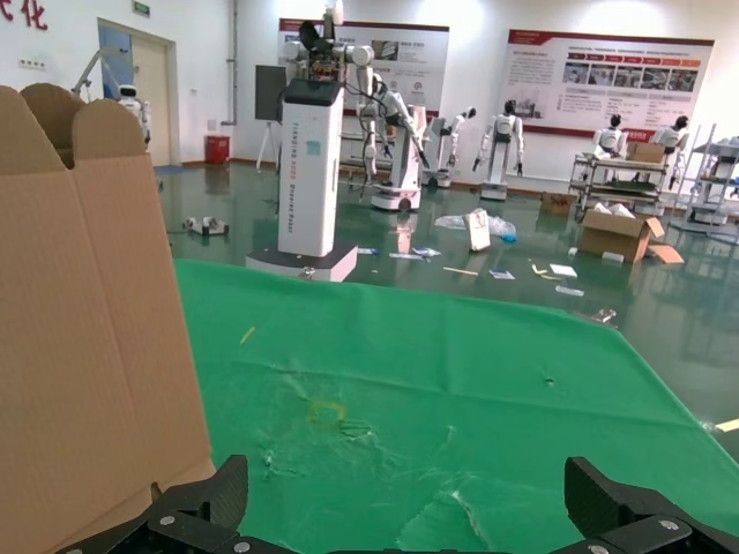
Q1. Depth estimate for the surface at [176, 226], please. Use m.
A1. 3.58 metres

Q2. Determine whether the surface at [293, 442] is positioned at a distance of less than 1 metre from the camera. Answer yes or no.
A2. yes

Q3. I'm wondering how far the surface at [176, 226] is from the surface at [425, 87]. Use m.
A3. 3.74 metres

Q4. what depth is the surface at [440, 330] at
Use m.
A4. 0.68 metres

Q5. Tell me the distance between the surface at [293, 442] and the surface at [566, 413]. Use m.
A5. 0.30 metres

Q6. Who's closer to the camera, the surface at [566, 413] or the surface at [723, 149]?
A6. the surface at [566, 413]

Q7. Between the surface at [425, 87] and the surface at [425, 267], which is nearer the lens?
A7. the surface at [425, 267]

